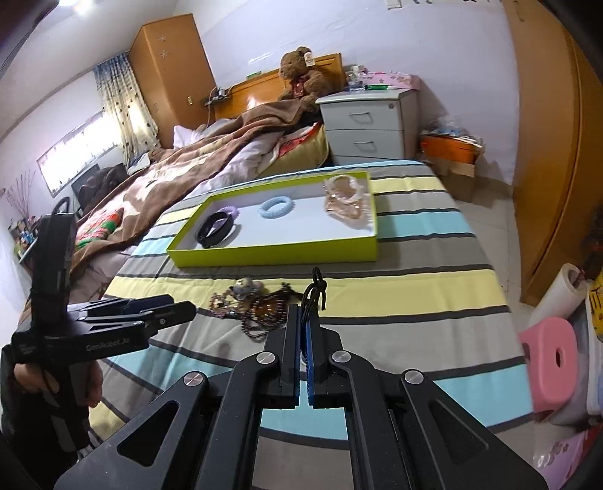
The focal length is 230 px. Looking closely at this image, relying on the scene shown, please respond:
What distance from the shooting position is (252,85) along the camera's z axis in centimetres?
152.6

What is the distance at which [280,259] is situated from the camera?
0.256m

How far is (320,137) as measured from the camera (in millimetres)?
1056

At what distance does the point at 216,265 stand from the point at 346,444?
0.248m

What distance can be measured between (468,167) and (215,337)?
1.237 m

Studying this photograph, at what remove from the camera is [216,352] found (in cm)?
19.7

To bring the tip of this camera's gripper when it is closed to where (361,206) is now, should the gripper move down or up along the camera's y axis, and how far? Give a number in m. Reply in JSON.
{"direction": "up", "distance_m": 0.092}

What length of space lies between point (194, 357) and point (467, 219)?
1.207 metres

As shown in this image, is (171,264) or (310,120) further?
(310,120)

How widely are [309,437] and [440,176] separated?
1253 mm

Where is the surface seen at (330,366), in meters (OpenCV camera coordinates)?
(0.011, 0.040, 0.075)

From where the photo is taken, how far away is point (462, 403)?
0.109m

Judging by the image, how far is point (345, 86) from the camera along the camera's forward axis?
111.6 cm

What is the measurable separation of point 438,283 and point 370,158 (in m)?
0.965

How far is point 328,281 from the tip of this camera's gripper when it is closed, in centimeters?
10.3

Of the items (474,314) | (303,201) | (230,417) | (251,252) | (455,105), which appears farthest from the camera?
(455,105)

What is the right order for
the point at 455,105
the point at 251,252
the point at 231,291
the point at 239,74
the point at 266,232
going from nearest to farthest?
the point at 231,291
the point at 251,252
the point at 266,232
the point at 455,105
the point at 239,74

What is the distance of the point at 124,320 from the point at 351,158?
1.136 m

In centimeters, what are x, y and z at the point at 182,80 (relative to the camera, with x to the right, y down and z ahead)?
(-114.1, -167.0, 156.6)

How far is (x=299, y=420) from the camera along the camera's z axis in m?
0.138

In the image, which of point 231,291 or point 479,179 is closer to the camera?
point 231,291

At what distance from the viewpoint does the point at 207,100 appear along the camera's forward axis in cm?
183.0

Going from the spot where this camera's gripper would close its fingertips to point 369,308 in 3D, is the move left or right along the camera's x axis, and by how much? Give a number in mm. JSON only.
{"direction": "right", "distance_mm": 60}

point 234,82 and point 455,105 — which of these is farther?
point 234,82

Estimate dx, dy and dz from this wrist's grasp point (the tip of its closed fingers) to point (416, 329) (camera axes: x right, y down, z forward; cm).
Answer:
(9.4, 2.6, 3.7)

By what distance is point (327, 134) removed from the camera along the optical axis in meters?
1.039

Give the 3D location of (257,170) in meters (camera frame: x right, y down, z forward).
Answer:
(-0.167, -0.328, 0.877)
